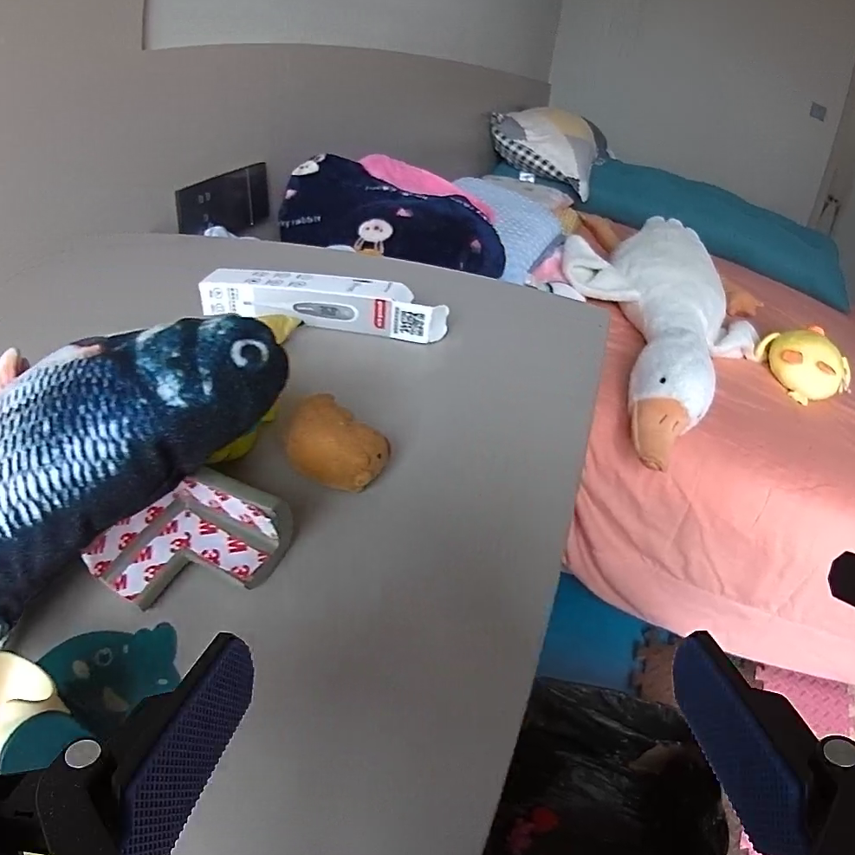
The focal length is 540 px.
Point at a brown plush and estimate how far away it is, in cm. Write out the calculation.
Pixel: (331, 448)
Edges: (309, 477), (355, 418)
Size in pixels = √((355 - 309)² + (477 - 418)²) = 75 px
Physical size ≈ 3.1 cm
Depth = focal length · physical size / size in pixels = 540 · 3.1 / 75 = 22.3 cm
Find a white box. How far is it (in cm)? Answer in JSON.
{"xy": [369, 307], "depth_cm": 31.1}
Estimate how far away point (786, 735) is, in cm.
7.0
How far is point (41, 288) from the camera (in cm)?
35.0
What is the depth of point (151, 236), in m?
0.45
